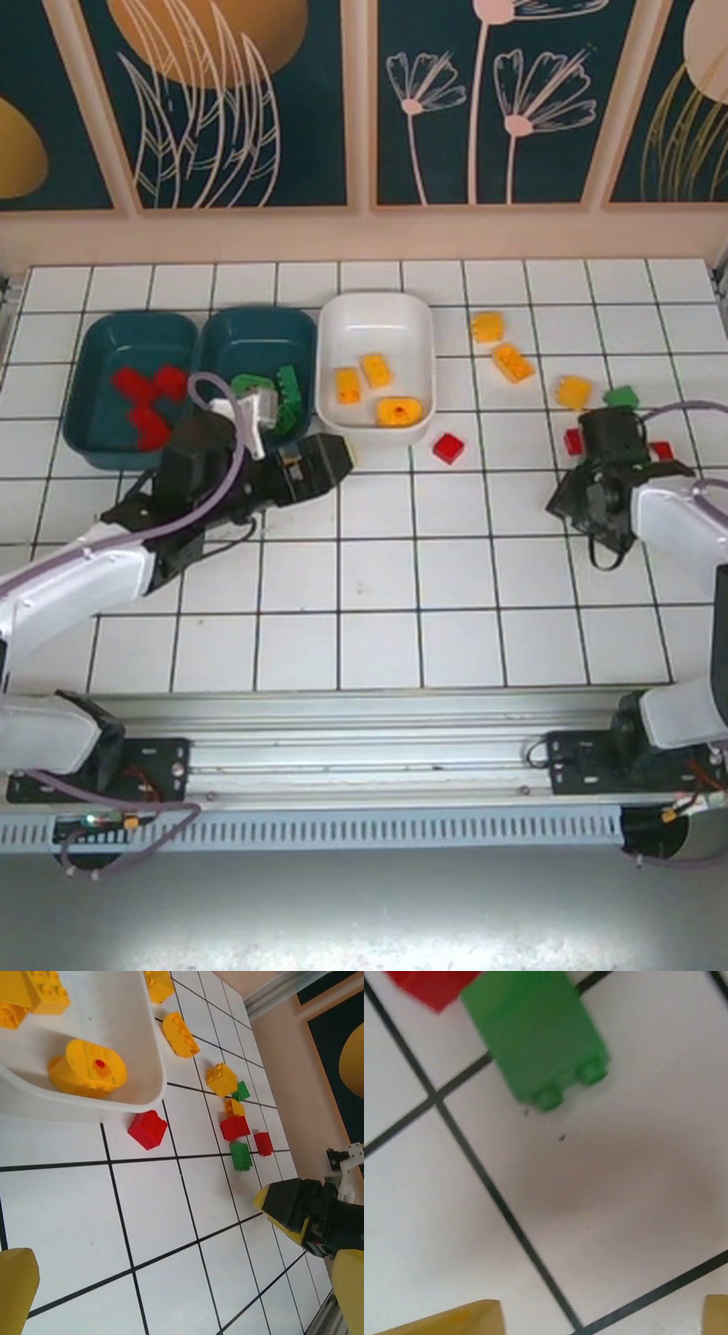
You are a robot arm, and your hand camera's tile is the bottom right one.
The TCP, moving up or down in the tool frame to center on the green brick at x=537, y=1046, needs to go 6.3cm up.
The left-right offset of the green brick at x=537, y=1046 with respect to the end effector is 1.9cm to the left.
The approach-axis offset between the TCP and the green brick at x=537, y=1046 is 4.5cm.
